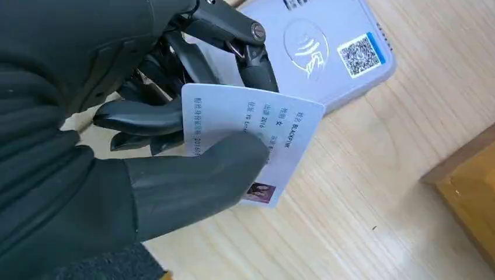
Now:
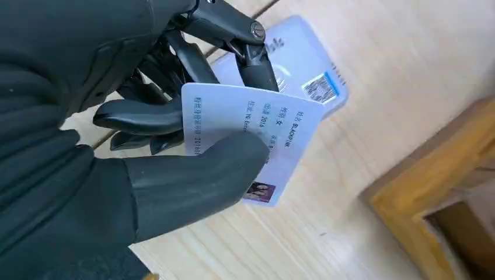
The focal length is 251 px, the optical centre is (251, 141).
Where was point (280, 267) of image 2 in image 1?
[322, 268]
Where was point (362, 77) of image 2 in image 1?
[422, 33]
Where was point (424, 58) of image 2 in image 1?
out of view
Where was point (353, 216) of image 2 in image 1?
[413, 205]
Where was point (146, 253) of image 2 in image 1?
[158, 247]
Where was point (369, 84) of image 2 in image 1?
[430, 41]
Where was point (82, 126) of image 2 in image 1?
hidden
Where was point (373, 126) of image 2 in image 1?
[437, 93]
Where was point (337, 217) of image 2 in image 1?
[392, 206]
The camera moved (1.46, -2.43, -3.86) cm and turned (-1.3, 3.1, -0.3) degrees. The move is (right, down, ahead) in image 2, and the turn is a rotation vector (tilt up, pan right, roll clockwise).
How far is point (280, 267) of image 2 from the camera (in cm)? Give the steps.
Match in image 1: (322, 268)
Lens distortion: small
With the camera's turn undone = (322, 268) rotated by (1.3, -3.1, 0.3) degrees = (306, 260)
Parallax in x = 306 - 280 = 26 px
Pixels from centre = 306 - 251 = 55 px
Depth = (focal length * move right - pixels from centre * move ahead) / parallax = (251 * 1.46 - 55 * (-3.86)) / 26 = (366.46 - (-212.3)) / 26 = 578.76 / 26 = 22.3 cm
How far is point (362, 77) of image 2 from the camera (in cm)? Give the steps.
Match in image 1: (422, 33)
Lens distortion: small
With the camera's turn undone = (422, 33) rotated by (1.3, -3.1, 0.3) degrees = (405, 31)
Parallax in y = 31 - 77 = -46 px
Pixels from centre = 31 - 141 = -110 px
Depth = (focal length * move down - pixels from centre * move ahead) / parallax = (251 * (-2.43) - (-110) * (-3.86)) / (-46) = (-609.93 - 424.6) / (-46) = -1034.53 / (-46) = 22.5 cm
